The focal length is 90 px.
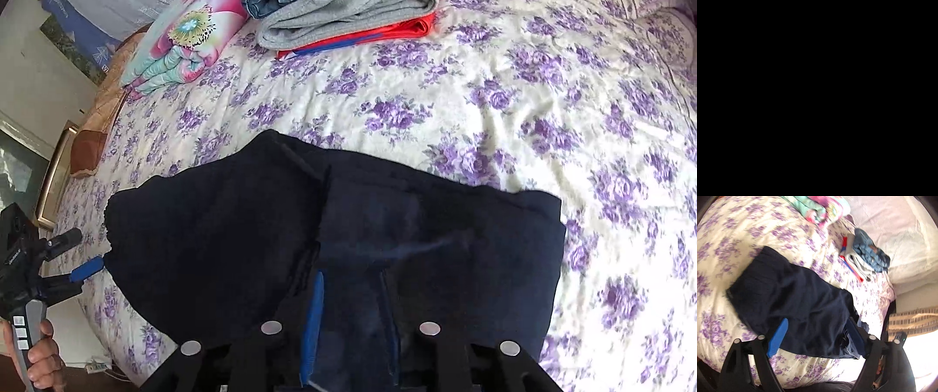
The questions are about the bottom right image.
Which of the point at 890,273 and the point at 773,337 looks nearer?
the point at 773,337

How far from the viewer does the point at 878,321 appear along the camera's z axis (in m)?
0.724

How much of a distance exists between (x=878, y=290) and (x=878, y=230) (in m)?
0.525

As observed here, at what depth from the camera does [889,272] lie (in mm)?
645

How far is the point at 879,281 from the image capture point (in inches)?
26.35

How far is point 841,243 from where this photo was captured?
35.6cm

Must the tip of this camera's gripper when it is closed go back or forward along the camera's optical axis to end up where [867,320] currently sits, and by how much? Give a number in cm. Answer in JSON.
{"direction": "forward", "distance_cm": 39.2}

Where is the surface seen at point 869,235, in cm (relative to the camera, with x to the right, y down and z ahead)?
(40.1, -45.5, 50.9)

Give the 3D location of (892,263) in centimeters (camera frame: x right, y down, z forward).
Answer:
(63.8, -26.4, 55.4)

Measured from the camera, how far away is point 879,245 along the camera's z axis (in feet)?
1.678

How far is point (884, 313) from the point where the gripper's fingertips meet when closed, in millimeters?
940

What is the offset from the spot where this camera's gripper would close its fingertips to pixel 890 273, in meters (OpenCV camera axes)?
(0.682, -0.236, 0.508)

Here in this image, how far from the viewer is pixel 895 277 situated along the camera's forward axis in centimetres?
63.4

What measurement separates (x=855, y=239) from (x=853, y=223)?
414 mm

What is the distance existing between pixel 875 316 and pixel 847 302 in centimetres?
52.8

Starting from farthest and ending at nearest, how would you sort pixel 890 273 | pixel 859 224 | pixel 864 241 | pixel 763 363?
pixel 890 273 > pixel 859 224 > pixel 864 241 > pixel 763 363

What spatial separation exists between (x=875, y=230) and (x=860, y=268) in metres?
0.429

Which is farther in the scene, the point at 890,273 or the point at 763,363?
the point at 890,273

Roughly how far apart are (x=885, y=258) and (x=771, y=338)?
0.478m

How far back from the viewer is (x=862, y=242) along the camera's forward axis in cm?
27.7

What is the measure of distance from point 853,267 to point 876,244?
17.05 inches

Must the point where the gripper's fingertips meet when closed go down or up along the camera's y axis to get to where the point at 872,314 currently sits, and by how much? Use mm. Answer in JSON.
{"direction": "down", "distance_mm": 110}

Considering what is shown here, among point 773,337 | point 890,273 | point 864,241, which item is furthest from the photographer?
point 890,273

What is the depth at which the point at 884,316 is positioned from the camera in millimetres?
749

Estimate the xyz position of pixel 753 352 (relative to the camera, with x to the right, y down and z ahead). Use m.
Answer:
(-0.048, 0.044, 0.048)

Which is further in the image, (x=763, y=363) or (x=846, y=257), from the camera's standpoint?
(x=846, y=257)

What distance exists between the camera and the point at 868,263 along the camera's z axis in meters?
0.346
